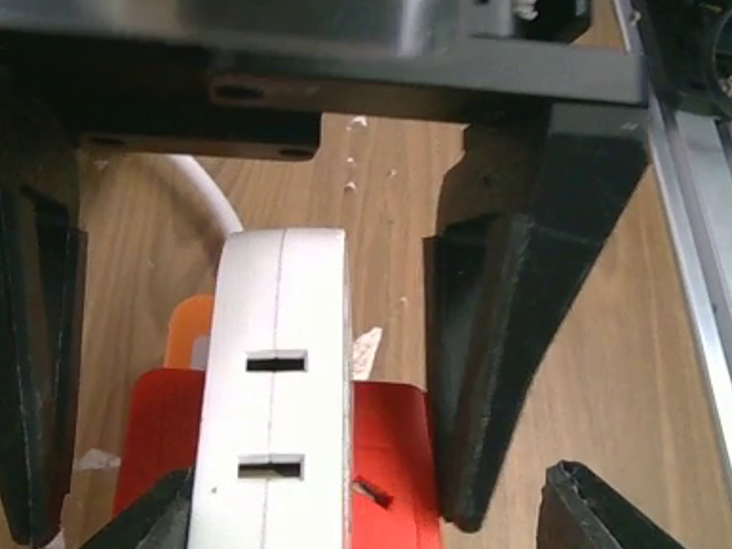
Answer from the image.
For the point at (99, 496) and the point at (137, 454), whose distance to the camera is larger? the point at (99, 496)
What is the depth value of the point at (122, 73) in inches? 4.5 inches
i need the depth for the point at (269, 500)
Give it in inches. 3.3 inches
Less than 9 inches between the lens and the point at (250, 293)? yes
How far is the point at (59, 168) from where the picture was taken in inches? 5.2 inches
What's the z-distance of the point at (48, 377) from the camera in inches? 4.8 inches
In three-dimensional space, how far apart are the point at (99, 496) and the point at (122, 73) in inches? 5.7 inches
